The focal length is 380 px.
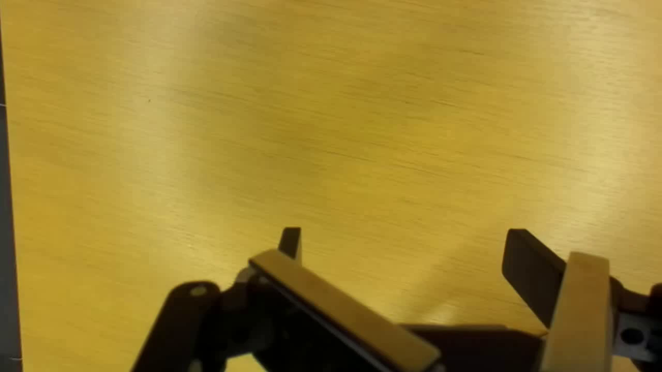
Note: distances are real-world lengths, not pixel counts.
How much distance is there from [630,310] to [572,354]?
0.105ft

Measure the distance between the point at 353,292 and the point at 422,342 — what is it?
0.985 feet

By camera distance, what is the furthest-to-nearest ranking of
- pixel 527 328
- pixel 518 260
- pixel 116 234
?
pixel 116 234 → pixel 527 328 → pixel 518 260

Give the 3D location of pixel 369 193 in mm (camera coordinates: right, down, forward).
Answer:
(33, 5, 342)

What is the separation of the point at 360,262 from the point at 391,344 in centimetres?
28.6

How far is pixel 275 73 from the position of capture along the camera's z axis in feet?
1.082

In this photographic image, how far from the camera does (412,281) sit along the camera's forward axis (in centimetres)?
35.6

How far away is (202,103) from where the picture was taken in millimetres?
347

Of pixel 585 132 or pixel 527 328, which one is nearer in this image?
pixel 585 132

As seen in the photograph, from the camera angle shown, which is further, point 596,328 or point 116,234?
point 116,234

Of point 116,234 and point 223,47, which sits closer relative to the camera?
point 223,47

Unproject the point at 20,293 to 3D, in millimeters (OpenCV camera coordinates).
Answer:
(-359, 122, 436)

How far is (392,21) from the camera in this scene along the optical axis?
305mm

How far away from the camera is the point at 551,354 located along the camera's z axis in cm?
7.6

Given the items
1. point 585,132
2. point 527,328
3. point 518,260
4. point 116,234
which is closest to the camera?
point 518,260

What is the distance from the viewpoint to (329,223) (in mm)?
355

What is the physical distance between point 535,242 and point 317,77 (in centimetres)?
23.2

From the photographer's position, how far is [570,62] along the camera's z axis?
29.2cm

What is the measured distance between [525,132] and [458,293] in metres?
0.156

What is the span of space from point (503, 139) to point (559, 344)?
0.264 m

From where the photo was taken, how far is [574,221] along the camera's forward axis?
32.1 centimetres

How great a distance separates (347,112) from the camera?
0.328 meters

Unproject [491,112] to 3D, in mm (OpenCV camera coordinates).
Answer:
(129, -61, 310)
